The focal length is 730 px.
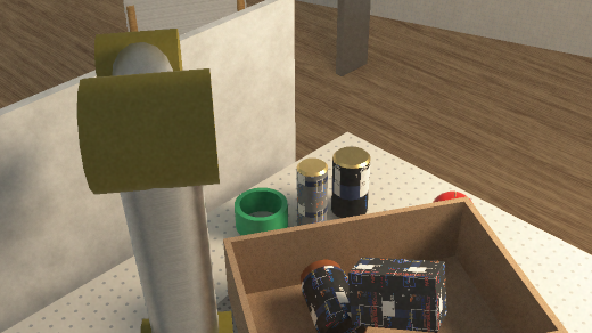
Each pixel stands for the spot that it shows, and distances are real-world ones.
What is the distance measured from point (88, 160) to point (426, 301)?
1.802 ft

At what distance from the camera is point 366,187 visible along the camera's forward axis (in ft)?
4.271

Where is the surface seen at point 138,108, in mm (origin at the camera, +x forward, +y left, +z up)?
(582, 126, 46)

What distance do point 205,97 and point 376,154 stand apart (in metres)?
0.944

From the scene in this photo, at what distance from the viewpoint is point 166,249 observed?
26.81 inches

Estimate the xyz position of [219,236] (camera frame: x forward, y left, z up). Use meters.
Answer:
(1.299, 0.137, -0.125)

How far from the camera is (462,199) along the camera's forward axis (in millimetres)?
1189

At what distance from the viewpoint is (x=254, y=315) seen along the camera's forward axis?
1.141 meters

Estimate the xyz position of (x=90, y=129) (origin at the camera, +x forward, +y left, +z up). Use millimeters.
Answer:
(576, 164, 30)

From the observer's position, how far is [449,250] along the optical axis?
1.240 m

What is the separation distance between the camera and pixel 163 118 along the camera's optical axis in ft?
1.912

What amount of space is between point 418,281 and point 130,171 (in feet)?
1.647

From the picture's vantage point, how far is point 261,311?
3.762 feet

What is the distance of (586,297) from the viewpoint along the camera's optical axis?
1177 mm

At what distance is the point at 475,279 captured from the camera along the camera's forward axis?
46.78 inches
